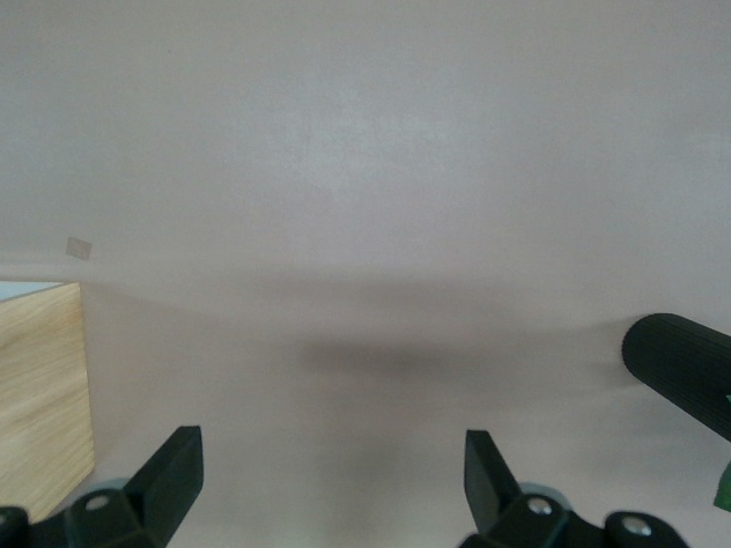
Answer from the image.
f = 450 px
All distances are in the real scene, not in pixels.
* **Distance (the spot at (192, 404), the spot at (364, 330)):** 23.8 centimeters
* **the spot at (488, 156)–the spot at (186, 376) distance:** 45.0 centimeters
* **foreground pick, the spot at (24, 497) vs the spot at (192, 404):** the spot at (24, 497)
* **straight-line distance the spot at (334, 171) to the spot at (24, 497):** 47.1 centimeters
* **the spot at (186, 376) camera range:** 55.6 centimeters
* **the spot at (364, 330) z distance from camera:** 54.6 centimeters
